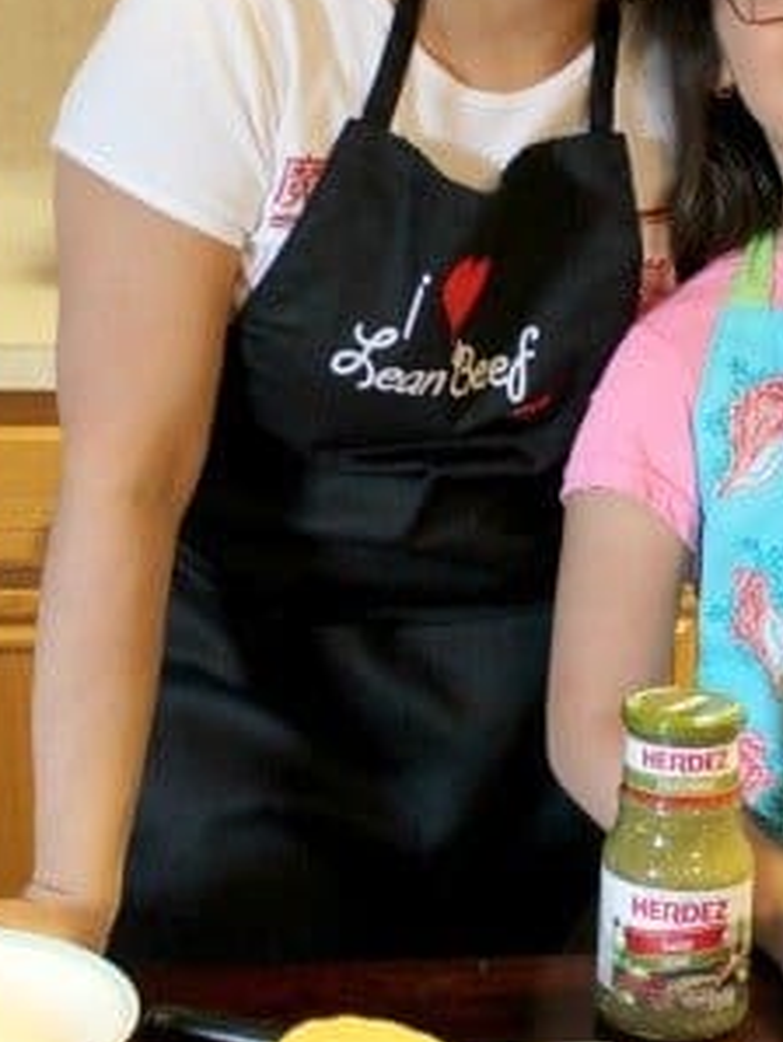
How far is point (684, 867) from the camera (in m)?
0.968
